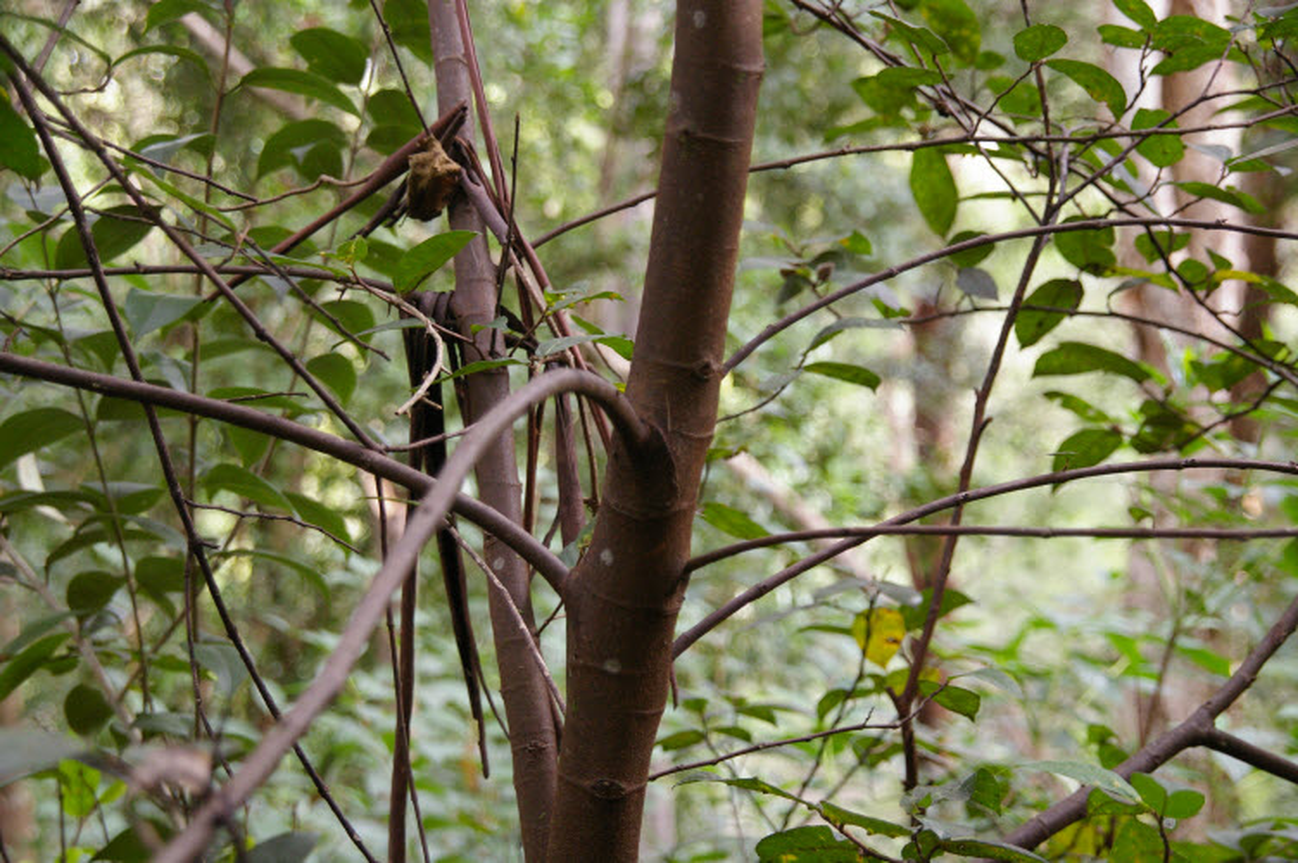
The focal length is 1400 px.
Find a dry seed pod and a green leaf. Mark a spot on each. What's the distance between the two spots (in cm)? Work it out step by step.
Dry seed pod: pixel (430, 182), depth ≈ 73.6 cm
Green leaf: pixel (299, 87), depth ≈ 90.1 cm
Offset in the image plane ≈ 14.2 cm
Depth offset = 90.1 − 73.6 = 16.5 cm
Total distance = √(offset in the image plane² + depth offset²) = √(14.2² + 16.5²) = 21.8 cm
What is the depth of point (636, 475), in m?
0.609
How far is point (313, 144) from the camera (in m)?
0.933
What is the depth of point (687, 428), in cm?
62.6
